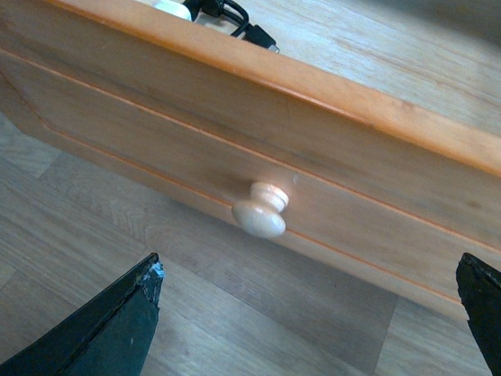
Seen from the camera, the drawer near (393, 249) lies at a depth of 16.4 centimeters.
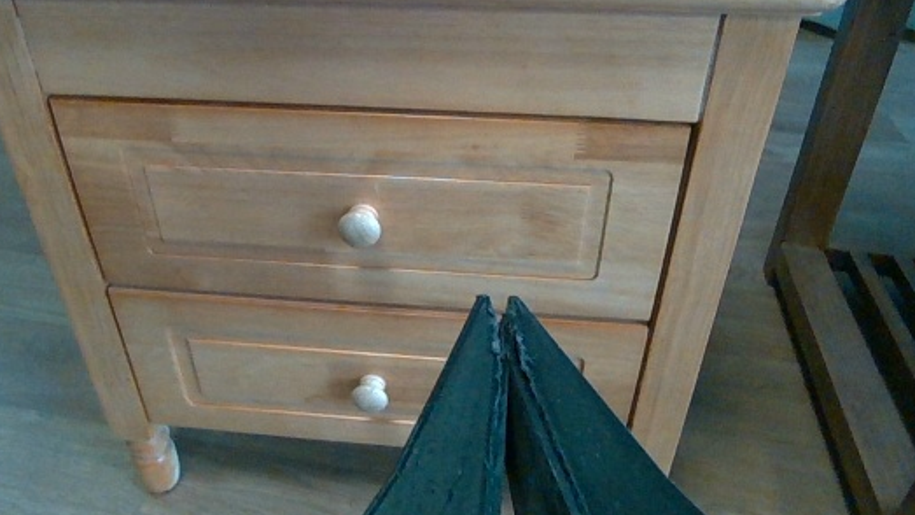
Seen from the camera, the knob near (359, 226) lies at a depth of 40.9 centimeters.
